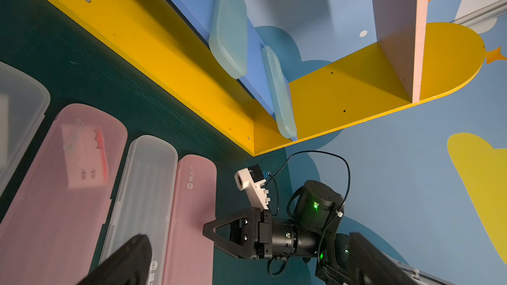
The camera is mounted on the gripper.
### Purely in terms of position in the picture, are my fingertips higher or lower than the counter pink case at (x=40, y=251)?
higher

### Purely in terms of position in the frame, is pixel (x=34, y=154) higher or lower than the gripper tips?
higher

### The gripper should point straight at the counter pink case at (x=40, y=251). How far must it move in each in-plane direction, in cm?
left by 19 cm; down by 9 cm

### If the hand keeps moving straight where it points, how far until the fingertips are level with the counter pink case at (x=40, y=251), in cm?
approximately 5 cm

